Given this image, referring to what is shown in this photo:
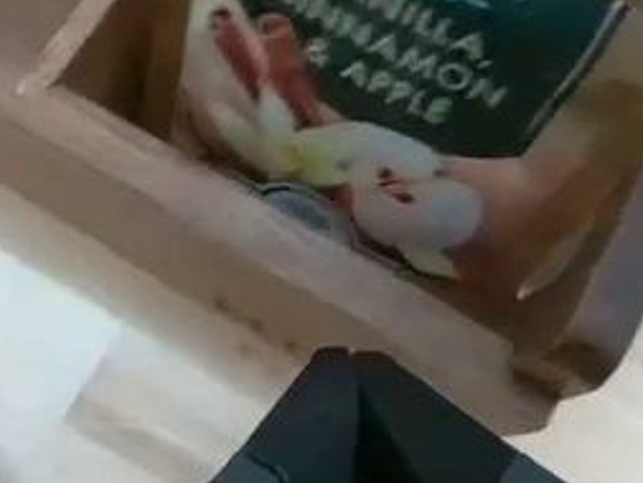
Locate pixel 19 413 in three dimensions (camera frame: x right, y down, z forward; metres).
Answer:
(-0.054, 0.031, 0.144)

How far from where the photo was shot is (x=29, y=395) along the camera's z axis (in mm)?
145

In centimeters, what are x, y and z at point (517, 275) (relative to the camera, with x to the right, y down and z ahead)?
(2.7, 0.5, 11.7)

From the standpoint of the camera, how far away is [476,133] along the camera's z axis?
0.102m

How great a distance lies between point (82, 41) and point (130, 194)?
2.3 centimetres

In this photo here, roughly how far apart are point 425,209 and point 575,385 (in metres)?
0.030

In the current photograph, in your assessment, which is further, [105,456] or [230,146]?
[105,456]

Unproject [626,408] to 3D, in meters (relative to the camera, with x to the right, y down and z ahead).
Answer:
(0.056, 0.031, 0.156)

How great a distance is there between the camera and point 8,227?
0.504 ft

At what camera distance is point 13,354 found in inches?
5.78

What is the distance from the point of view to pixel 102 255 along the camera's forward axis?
154mm

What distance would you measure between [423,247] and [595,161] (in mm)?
29

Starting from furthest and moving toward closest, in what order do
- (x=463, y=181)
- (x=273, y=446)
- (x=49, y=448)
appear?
(x=49, y=448) > (x=463, y=181) > (x=273, y=446)

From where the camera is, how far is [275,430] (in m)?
0.081

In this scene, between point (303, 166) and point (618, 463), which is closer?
point (303, 166)

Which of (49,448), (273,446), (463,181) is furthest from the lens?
(49,448)

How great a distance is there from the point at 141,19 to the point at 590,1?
0.216ft

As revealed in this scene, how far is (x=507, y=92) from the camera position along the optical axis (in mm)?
97

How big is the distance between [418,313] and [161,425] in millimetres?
59

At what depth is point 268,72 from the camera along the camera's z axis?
0.360ft

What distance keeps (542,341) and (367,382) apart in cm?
2.2

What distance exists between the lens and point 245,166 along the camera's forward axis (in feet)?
0.407

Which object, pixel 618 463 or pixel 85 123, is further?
pixel 618 463
